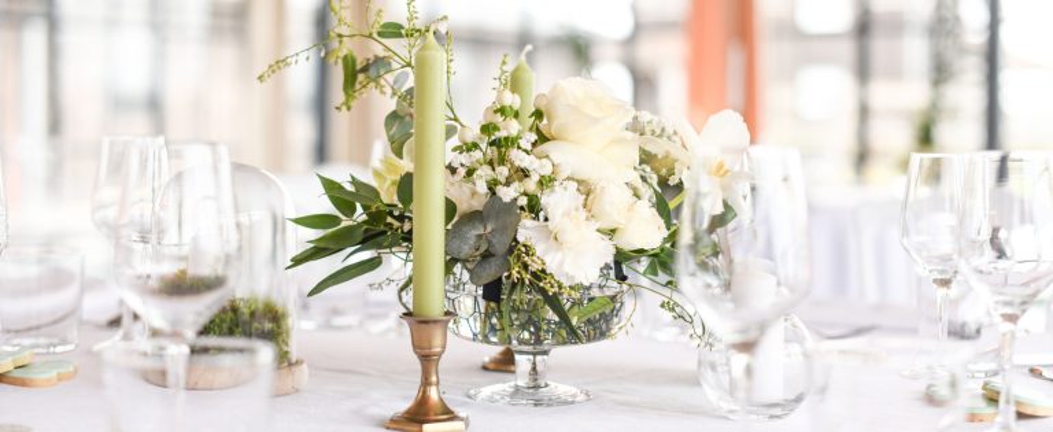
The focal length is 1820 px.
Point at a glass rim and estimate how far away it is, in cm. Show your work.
Pixel: (209, 343)
Opposite edges: (100, 353), (273, 350)
Size in pixels = sqrt((273 - 100)^2 + (353 - 350)^2) = 173 px
Actual size ≈ 9.9 cm
Distance = focal length * actual size / size in pixels = 1820 * 9.9 / 173 = 104.2 cm
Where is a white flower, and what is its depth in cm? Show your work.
Pixel: (588, 132)
Opposite edges: (557, 82), (623, 181)
Size in pixels = sqrt((623 - 557)^2 + (181 - 82)^2) = 119 px
Actual size ≈ 8.6 cm
Distance = focal length * actual size / size in pixels = 1820 * 8.6 / 119 = 131.5 cm
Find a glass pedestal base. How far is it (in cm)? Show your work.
Pixel: (529, 394)
Opposite edges: (468, 394), (591, 395)
Size in pixels = sqrt((591 - 468)^2 + (395 - 394)^2) = 123 px
Actual size ≈ 9.3 cm
Distance = focal length * actual size / size in pixels = 1820 * 9.3 / 123 = 137.6 cm
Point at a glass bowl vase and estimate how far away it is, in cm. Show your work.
Pixel: (536, 333)
Opposite edges: (454, 333), (627, 321)
Size in pixels = sqrt((627 - 454)^2 + (333 - 321)^2) = 173 px
Actual size ≈ 12.8 cm
Distance = focal length * actual size / size in pixels = 1820 * 12.8 / 173 = 134.7 cm
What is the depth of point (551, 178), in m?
1.307
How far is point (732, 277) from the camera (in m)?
1.129
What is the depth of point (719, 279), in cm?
113.1
